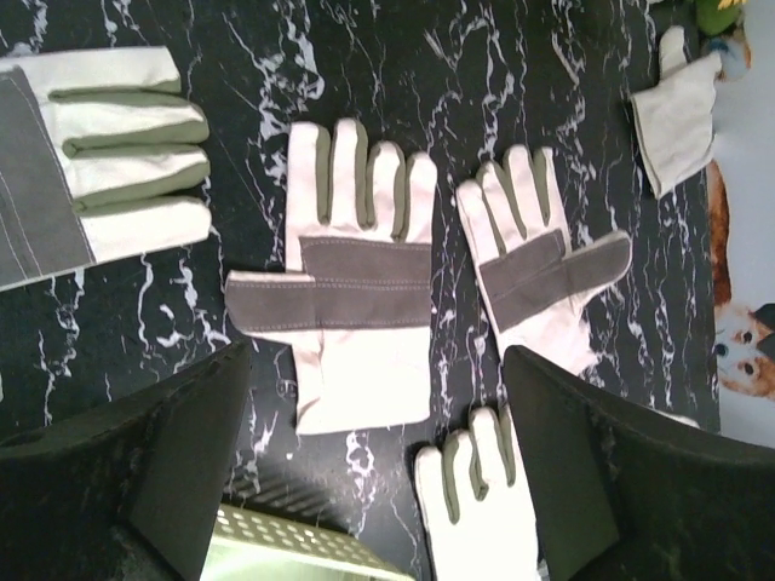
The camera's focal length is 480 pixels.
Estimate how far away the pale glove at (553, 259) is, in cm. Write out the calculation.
Actual span ≈ 25.7 cm
Endpoints: (521, 145), (584, 369)
Span in pixels = √((584 − 521)² + (369 − 145)²) = 233 px
Depth = focal length × actual span ÷ span in pixels = 480 × 25.7 ÷ 233 = 52.9 cm
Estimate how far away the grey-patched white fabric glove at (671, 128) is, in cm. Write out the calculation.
Actual span ≈ 21.8 cm
Endpoints: (664, 193), (682, 28)
Span in pixels = √((682 − 664)² + (193 − 28)²) = 166 px
Depth = focal length × actual span ÷ span in pixels = 480 × 21.8 ÷ 166 = 63.0 cm
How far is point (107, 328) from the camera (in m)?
0.325
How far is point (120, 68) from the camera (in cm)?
31.7
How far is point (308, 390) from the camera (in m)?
0.384
